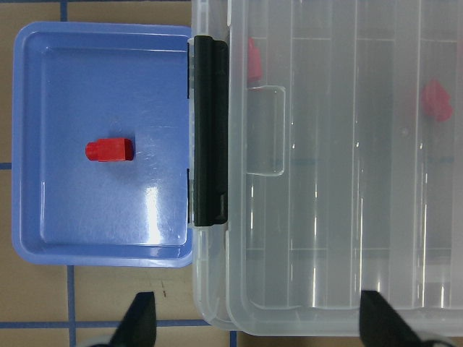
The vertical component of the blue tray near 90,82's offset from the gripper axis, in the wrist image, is 6.1 inches up.
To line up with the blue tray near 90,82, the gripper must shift left.
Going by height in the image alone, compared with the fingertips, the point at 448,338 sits lower.
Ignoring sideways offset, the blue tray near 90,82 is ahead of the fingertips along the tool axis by 13.3 inches.
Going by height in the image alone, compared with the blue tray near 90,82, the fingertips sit lower.
